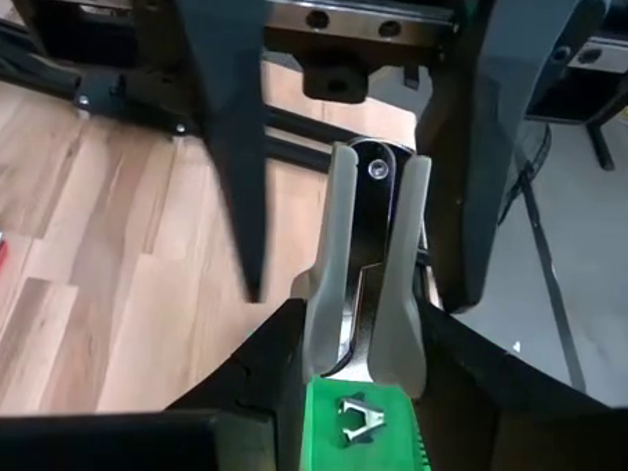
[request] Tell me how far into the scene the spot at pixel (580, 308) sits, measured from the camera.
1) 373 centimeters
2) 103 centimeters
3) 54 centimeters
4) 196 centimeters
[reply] 4
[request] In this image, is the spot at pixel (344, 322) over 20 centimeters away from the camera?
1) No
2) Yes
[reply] 1
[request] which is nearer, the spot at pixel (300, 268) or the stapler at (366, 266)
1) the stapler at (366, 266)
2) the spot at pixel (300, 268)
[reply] 1
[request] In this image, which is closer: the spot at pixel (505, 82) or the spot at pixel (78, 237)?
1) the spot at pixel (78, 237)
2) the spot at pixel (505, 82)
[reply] 2
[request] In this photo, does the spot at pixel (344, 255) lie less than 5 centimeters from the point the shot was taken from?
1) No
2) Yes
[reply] 1
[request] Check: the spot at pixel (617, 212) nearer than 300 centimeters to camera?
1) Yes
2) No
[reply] 1
